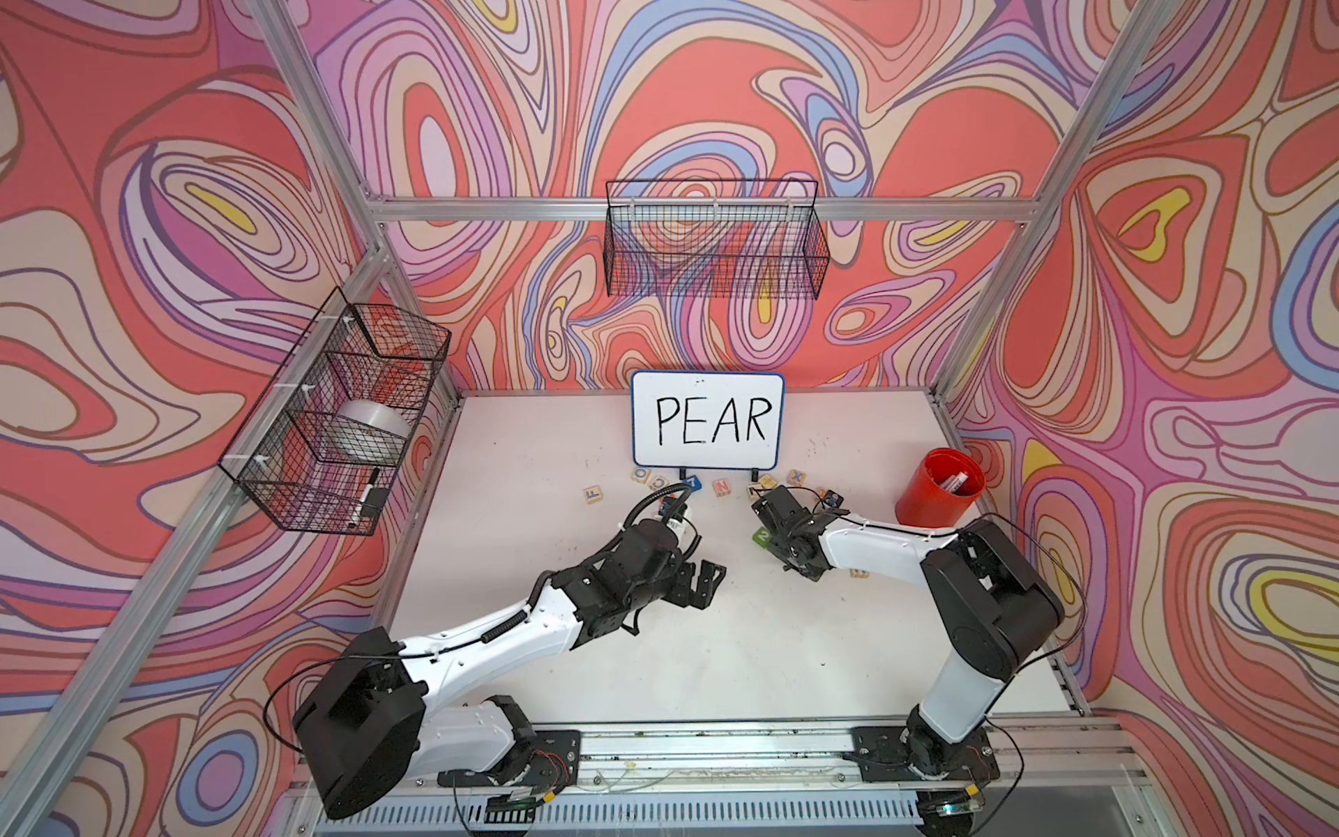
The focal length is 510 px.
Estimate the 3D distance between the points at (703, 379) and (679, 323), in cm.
20.5
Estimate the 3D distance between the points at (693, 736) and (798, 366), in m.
0.807
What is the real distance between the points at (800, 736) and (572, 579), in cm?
46.1
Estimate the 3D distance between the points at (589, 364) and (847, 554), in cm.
77.1
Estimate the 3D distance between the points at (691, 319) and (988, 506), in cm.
74.8
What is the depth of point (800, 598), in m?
0.908
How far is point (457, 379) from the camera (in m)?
1.229
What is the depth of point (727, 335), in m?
1.159
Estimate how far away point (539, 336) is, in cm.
114.7
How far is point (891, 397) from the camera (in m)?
1.252
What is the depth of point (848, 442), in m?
1.135
